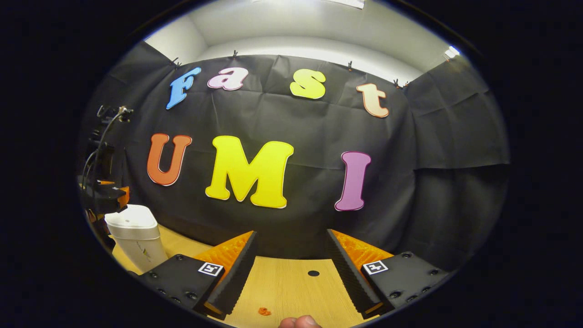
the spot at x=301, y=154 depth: 606 mm
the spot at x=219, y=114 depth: 599 mm
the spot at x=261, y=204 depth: 570 mm
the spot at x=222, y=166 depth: 571 mm
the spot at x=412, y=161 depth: 661 mm
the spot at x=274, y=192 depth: 578 mm
